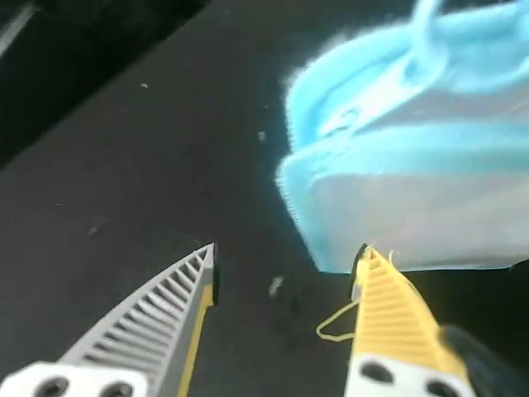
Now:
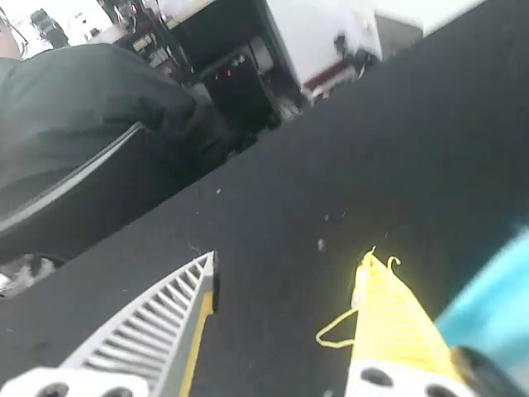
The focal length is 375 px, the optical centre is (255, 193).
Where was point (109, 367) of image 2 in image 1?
on the gripper
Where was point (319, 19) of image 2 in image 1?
out of view
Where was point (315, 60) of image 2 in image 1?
out of view
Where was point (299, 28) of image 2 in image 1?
out of view
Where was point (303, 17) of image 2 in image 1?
out of view
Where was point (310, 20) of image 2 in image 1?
out of view
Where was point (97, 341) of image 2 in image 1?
on the gripper
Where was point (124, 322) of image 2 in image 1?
on the gripper
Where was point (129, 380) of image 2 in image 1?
on the gripper
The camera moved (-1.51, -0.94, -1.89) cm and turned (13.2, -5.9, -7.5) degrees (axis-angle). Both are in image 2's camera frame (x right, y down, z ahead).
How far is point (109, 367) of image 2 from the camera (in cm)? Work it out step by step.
Same point in image 1: it moves with the camera, so can't triangulate
Estimated depth ≈ 8.3 cm
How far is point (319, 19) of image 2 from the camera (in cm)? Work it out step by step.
Same point in image 1: out of view, so can't triangulate
Estimated depth ≈ 150.9 cm
